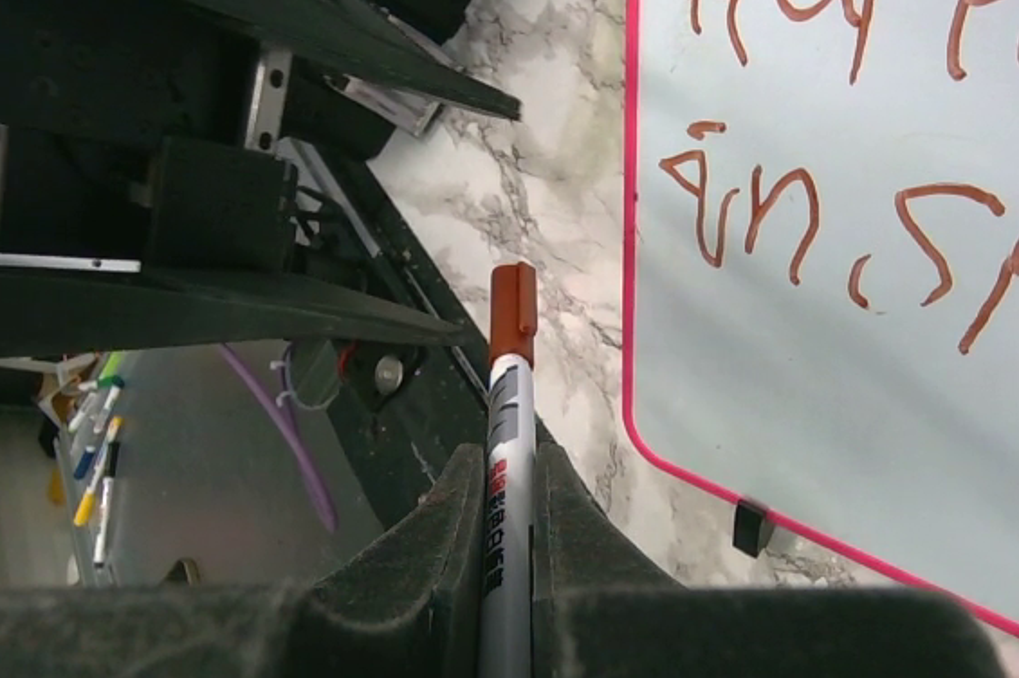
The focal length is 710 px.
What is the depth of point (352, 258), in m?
0.568
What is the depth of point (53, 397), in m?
2.269
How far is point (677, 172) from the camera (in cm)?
28.9
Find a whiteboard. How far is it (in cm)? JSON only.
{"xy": [873, 341], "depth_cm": 25.7}
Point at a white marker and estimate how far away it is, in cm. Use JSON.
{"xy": [509, 329], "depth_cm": 17.5}
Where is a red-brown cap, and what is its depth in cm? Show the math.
Pixel: (513, 280)
Endpoints: (491, 314), (536, 314)
Apparent size = 536 - 491 = 45 px
Actual size ≈ 1.2 cm
Distance from the camera = focal length × actual size / apparent size = 710 × 1.2 / 45 = 18.9 cm
